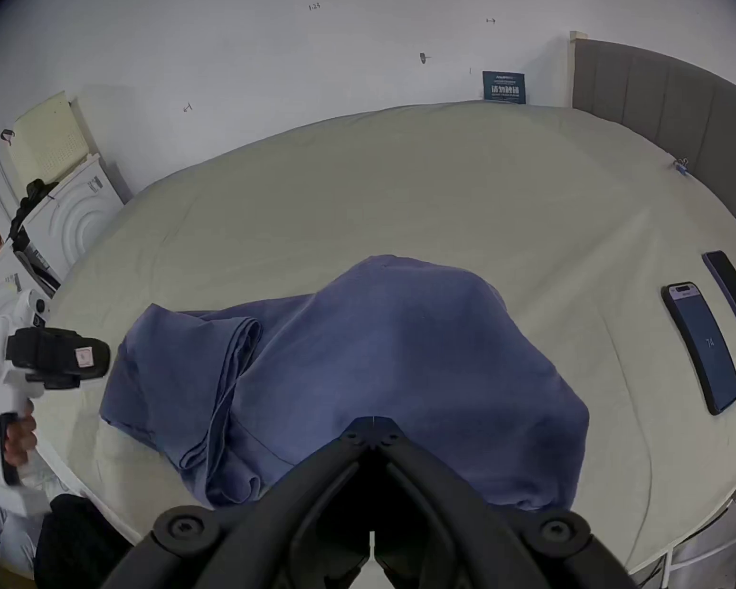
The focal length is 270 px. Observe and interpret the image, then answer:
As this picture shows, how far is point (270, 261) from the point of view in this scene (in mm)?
306

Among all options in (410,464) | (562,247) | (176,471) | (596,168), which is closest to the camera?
(410,464)

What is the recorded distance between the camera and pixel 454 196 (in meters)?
0.33

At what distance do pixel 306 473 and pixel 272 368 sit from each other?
0.10 metres

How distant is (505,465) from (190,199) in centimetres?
78.6

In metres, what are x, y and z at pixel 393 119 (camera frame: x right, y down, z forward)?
(0.068, -0.498, 0.664)

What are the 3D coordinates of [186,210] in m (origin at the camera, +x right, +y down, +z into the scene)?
(-0.427, -0.200, 0.526)

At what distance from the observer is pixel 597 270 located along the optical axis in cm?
20.7

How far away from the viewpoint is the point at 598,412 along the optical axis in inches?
5.24

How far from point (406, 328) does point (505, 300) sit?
13.2cm

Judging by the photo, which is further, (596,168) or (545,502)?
(596,168)

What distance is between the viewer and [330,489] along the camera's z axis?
0.06m

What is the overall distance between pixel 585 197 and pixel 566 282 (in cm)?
18.4

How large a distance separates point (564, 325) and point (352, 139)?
1.935 ft

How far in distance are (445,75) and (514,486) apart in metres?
1.14

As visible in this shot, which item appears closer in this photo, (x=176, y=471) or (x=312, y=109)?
(x=176, y=471)

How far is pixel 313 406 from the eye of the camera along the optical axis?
0.13 metres

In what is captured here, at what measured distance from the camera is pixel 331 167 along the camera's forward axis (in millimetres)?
468

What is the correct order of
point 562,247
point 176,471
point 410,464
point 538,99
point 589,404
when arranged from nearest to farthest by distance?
point 410,464
point 589,404
point 176,471
point 562,247
point 538,99

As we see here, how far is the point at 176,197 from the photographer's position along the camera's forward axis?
64.9 cm

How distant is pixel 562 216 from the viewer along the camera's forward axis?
0.26 metres

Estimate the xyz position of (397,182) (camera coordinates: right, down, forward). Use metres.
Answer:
(0.043, -0.166, 0.376)
